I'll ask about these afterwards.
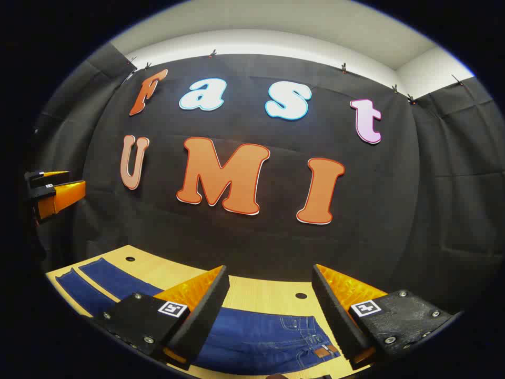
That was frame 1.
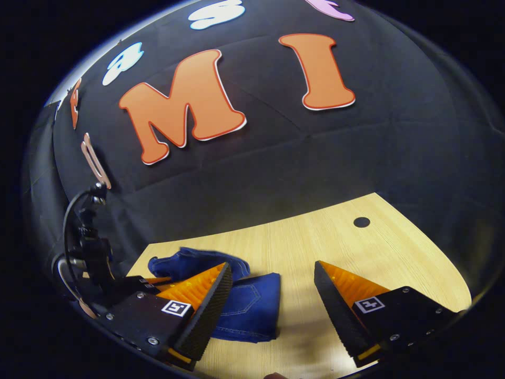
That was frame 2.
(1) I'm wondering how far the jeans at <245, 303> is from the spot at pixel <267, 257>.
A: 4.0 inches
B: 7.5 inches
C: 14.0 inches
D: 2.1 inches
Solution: B
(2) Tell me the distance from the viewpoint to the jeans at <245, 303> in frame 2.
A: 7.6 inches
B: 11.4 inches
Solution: B
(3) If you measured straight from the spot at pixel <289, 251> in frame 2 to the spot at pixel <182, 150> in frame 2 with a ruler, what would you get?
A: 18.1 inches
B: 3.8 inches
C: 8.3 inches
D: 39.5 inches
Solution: A
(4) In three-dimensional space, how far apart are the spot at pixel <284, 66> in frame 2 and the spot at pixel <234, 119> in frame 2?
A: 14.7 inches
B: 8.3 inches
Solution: B
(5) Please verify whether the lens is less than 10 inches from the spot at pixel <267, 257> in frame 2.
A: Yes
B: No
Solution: B
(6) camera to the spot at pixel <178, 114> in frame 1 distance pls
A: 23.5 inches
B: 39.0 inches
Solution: A
